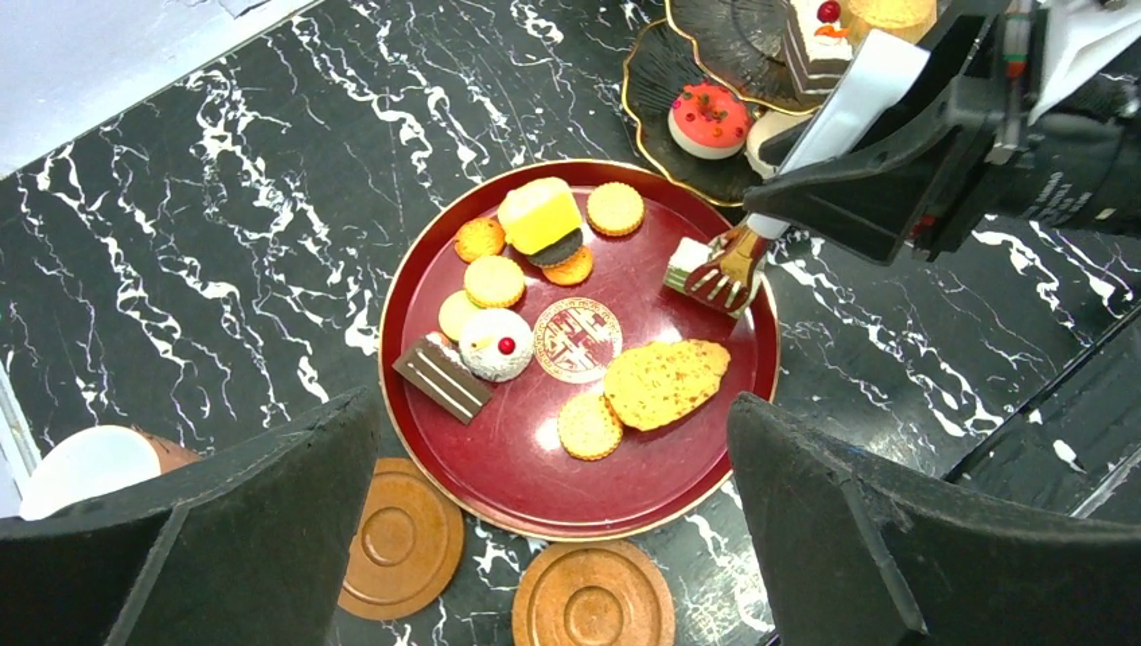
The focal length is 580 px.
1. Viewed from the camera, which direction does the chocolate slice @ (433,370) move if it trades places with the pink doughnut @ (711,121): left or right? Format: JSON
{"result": "right"}
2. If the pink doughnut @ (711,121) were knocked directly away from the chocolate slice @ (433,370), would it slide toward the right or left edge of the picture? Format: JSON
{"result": "right"}
